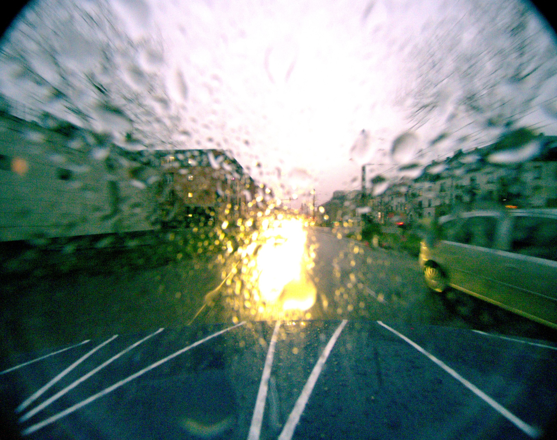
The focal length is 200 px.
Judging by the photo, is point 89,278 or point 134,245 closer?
point 89,278

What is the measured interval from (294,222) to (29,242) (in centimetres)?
3142

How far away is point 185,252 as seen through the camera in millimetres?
8444

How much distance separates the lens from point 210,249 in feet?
30.9

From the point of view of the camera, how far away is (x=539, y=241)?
7.56 feet

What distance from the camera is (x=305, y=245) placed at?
42.0ft

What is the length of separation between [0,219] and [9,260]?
2.81 m

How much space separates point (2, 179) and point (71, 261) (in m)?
5.24

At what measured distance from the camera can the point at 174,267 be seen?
259 inches

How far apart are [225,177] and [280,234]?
27421 mm

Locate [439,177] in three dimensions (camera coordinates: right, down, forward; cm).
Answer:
(4094, -1142, 5019)

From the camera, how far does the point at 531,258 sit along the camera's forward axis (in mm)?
2279

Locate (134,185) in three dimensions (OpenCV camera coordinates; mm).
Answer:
(-11202, -2802, 15103)

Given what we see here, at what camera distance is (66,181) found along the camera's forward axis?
10462mm

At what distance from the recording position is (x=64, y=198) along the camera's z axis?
10394 mm

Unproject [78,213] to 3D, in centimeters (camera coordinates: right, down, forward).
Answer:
(-1139, -48, 1108)

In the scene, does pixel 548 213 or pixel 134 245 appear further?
pixel 548 213

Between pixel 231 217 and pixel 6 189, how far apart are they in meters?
32.4

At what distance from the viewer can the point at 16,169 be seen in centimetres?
857

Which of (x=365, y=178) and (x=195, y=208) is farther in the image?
(x=195, y=208)

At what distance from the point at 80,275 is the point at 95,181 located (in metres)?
10.0

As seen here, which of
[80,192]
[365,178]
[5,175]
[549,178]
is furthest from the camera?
[549,178]

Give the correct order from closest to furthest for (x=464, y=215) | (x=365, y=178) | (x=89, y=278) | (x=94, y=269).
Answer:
(x=89, y=278)
(x=94, y=269)
(x=365, y=178)
(x=464, y=215)
